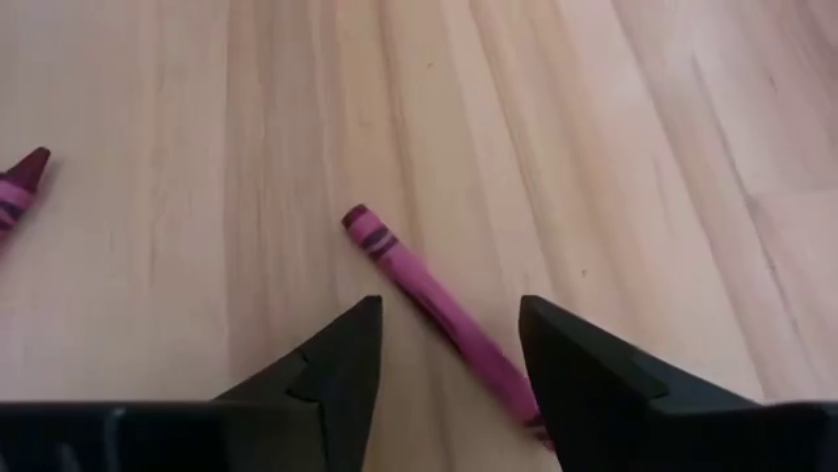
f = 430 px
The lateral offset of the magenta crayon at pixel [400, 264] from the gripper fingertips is fifteen millimetres left.
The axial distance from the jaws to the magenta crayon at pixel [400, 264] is seven millimetres.
